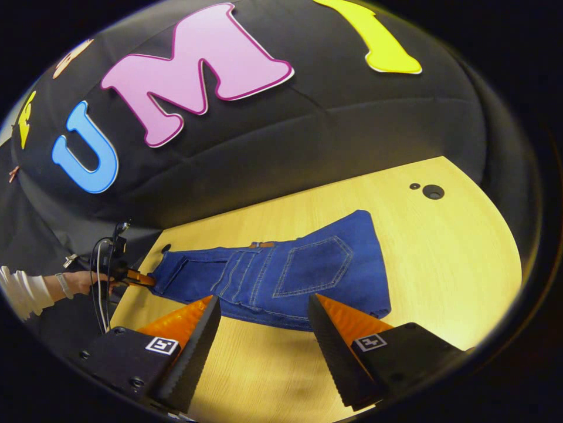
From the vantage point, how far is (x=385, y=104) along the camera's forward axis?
306mm

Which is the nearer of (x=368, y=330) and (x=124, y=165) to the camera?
(x=368, y=330)

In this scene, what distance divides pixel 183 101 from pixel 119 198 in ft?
1.61

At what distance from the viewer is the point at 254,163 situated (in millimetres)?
442

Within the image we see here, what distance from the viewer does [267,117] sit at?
1.130 feet

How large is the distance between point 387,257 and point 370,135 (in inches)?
11.82

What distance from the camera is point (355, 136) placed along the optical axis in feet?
1.23

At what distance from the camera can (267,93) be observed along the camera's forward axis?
0.30 meters

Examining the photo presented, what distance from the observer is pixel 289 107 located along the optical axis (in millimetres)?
328

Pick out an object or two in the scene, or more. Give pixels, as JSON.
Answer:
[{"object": "jeans", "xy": [292, 273]}]

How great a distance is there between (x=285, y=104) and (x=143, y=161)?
16.10 inches

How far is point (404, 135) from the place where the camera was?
1.172 feet

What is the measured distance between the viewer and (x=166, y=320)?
8.7 centimetres

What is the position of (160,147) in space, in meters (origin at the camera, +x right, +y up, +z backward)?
(-0.297, 0.187, -0.376)

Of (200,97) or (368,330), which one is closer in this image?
(368,330)

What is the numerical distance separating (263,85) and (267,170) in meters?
0.24

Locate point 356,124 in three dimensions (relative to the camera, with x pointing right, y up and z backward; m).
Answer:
(0.172, 0.217, -0.353)
